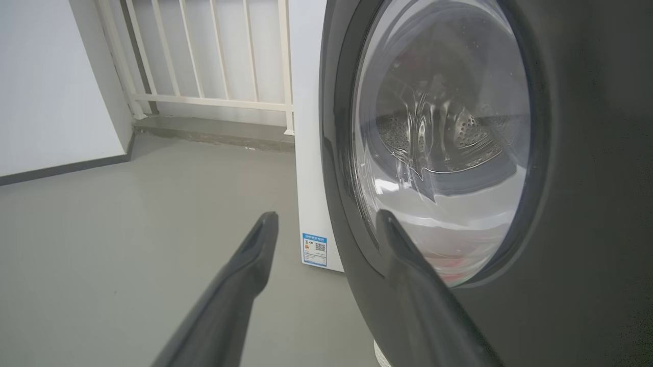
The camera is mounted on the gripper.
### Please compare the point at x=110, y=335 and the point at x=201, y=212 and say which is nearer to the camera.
That's the point at x=110, y=335.

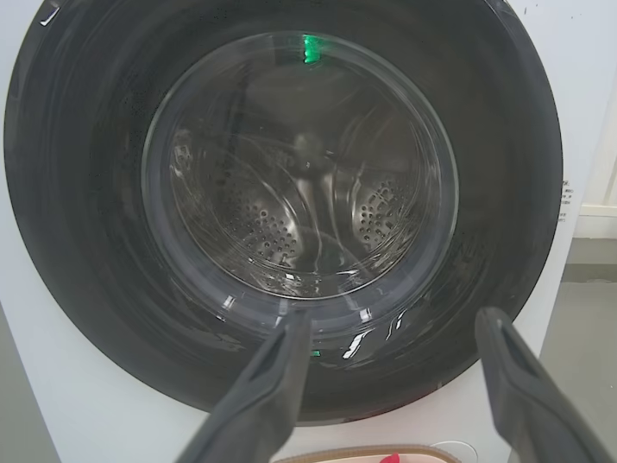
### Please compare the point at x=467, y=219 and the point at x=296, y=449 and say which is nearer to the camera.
That's the point at x=467, y=219.

